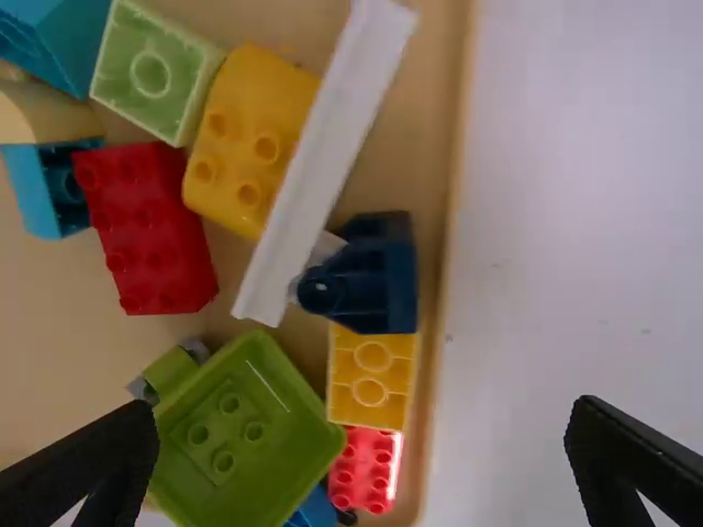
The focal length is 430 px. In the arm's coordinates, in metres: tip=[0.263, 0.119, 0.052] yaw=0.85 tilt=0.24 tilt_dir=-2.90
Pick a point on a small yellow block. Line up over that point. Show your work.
Small yellow block: pixel (372, 379)
Spot straight below the gripper: (390, 329)
Offset right in the picture ≈ -0.008 m
Offset up in the picture ≈ -0.027 m
Picture right, in the arm's axes = (cos(yaw), sin(yaw)) = (cos(0.85), sin(0.85)) = (0.660, 0.751)
Picture up, in the arm's axes = (-sin(yaw), cos(yaw)) = (-0.751, 0.660)
Move = offset right · picture right + offset up · picture up = -0.008 · (0.660, 0.751) + (-0.027) · (-0.751, 0.660) = (0.015, -0.024) m
Goal = tip + move = (0.263, 0.119) + (0.015, -0.024) = (0.278, 0.095) m
Distance to move = √(0.015² + (-0.024)²) = 0.028 m
Lined up before the move (within 0.02 m)? 0.028 ≥ 0.02, so no
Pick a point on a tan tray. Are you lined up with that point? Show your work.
Tan tray: pixel (55, 352)
Spot straight below the gripper: (390, 329)
Offset right in the picture ≈ -0.174 m
Offset up in the picture ≈ -0.044 m
Picture right, in the arm's axes = (cos(yaw), sin(yaw)) = (cos(0.85), sin(0.85)) = (0.660, 0.751)
Picture up, in the arm's axes = (-sin(yaw), cos(yaw)) = (-0.751, 0.660)
Move = offset right · picture right + offset up · picture up = -0.174 · (0.660, 0.751) + (-0.044) · (-0.751, 0.660) = (-0.082, -0.160) m
Goal = tip + move = (0.263, 0.119) + (-0.082, -0.160) = (0.181, -0.041) m
Distance to move = √((-0.082)² + (-0.160)²) = 0.180 m
Lined up (within 0.02 m)? 0.180 ≥ 0.02, so no
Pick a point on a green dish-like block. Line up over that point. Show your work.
Green dish-like block: pixel (242, 428)
Spot straight below the gripper: (390, 329)
Offset right in the picture ≈ -0.059 m
Offset up in the picture ≈ -0.050 m
Picture right, in the arm's axes = (cos(yaw), sin(yaw)) = (cos(0.85), sin(0.85)) = (0.660, 0.751)
Picture up, in the arm's axes = (-sin(yaw), cos(yaw)) = (-0.751, 0.660)
Move = offset right · picture right + offset up · picture up = -0.059 · (0.660, 0.751) + (-0.050) · (-0.751, 0.660) = (-0.001, -0.077) m
Goal = tip + move = (0.263, 0.119) + (-0.001, -0.077) = (0.262, 0.042) m
Distance to move = √((-0.001)² + (-0.077)²) = 0.077 m
Lined up before the move (within 0.02 m)? 0.077 ≥ 0.02, so no
